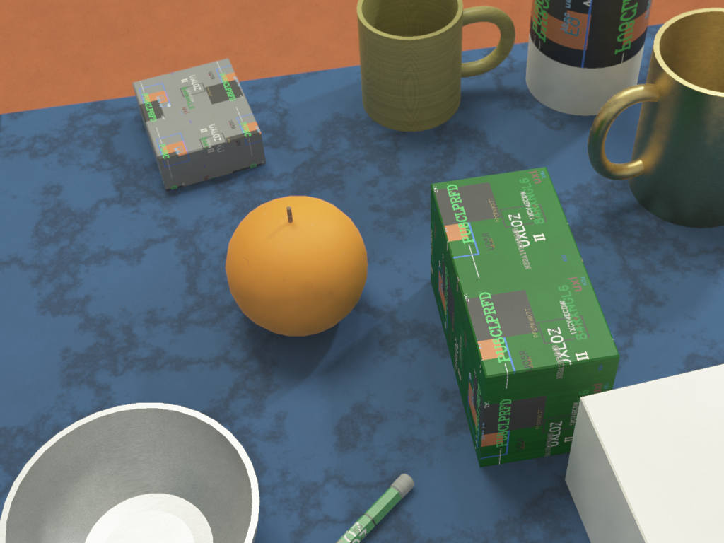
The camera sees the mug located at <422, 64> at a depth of 68.9 cm.
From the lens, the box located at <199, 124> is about 70.4 cm away.
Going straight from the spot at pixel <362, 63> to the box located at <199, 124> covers 11.3 cm.
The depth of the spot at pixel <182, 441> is 55.1 cm.
